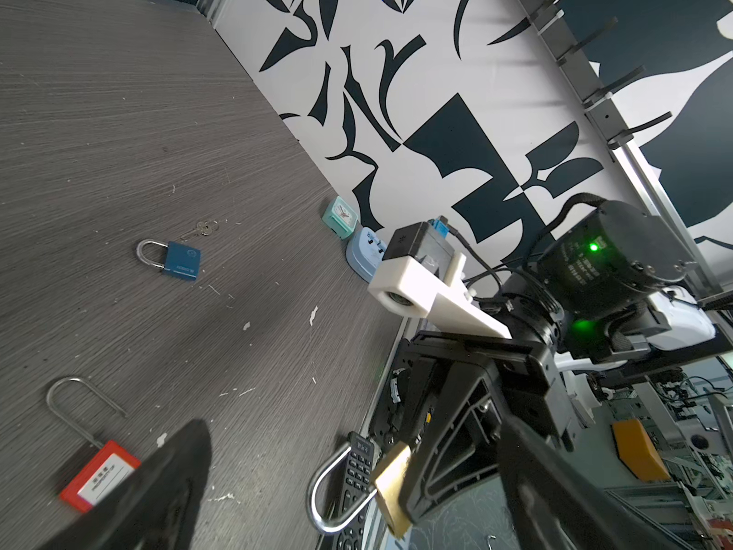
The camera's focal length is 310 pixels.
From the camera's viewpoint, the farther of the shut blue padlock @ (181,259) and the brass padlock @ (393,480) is the shut blue padlock.
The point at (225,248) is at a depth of 40.1 centimeters.
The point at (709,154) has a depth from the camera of 50.6 centimeters.
